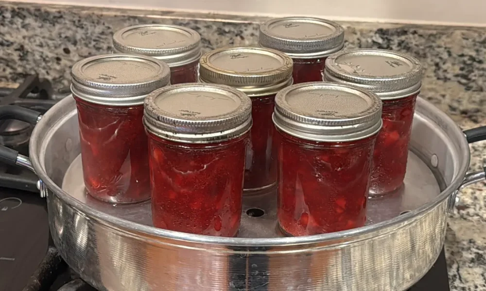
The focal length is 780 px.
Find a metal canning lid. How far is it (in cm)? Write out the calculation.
Position in the image: (327, 112)
Endpoints: (275, 109), (381, 115)
Apparent size = sqrt((381 - 275)^2 + (115 - 109)^2) = 106 px
True size ≈ 7.3 cm
Depth = focal length * true size / apparent size = 780 * 7.3 / 106 = 53.7 cm
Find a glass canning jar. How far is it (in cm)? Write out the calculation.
Position in the image: (324, 156)
Endpoints: (317, 233), (331, 83)
Apparent size = sqrt((331 - 317)^2 + (233 - 83)^2) = 151 px
True size ≈ 10.5 cm
Depth = focal length * true size / apparent size = 780 * 10.5 / 151 = 54.2 cm
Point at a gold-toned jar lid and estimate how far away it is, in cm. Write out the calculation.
Position in the image: (248, 69)
Endpoints: (199, 66), (291, 73)
Apparent size = sqrt((291 - 199)^2 + (73 - 66)^2) = 92 px
True size ≈ 7.1 cm
Depth = focal length * true size / apparent size = 780 * 7.1 / 92 = 60.2 cm
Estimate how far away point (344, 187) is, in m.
0.538
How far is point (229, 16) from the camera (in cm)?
78.0
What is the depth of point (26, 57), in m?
0.835
